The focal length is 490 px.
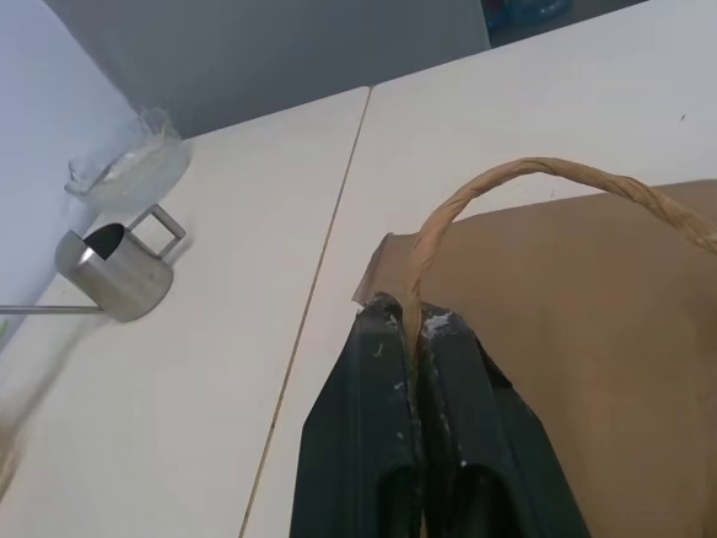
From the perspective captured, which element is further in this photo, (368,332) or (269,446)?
(269,446)

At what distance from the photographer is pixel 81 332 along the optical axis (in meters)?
0.507

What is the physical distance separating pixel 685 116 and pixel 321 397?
0.391 meters

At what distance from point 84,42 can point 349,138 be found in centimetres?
50.0

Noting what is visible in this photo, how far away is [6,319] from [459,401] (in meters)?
0.673

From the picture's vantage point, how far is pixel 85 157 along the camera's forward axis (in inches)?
27.89

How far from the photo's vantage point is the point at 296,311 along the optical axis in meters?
0.390

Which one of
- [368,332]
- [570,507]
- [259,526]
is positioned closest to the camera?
[570,507]

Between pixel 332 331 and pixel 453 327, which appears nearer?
pixel 453 327

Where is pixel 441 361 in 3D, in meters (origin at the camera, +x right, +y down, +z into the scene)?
(0.012, 0.013, 0.070)

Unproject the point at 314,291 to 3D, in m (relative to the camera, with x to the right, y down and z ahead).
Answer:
(-0.035, 0.019, 0.395)

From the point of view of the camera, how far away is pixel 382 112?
21.38 inches

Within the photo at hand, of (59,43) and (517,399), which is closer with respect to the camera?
(517,399)

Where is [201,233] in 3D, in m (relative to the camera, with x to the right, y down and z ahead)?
(-0.170, -0.038, 0.533)

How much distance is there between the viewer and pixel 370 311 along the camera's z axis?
0.085 meters

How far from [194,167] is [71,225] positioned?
195 mm

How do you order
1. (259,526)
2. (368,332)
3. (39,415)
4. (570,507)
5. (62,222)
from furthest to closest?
(62,222), (39,415), (259,526), (368,332), (570,507)

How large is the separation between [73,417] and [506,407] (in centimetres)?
46.2

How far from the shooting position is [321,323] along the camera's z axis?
369mm

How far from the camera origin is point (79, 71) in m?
0.735

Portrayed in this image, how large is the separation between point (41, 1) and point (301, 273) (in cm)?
62.8

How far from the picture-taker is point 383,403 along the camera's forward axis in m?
0.064

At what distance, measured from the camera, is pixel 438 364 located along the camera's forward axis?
7.0 centimetres
